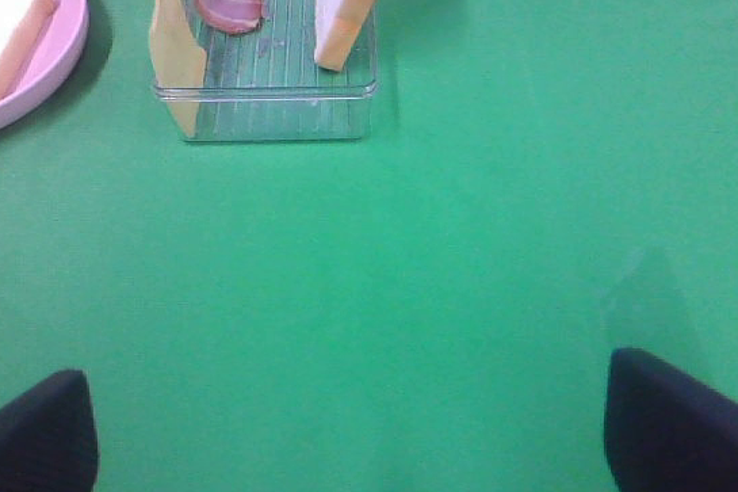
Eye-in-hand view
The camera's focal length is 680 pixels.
delta to the bacon strip (gripper frame) (centimeters) ... 7 to the left; 4 up; 43 forward
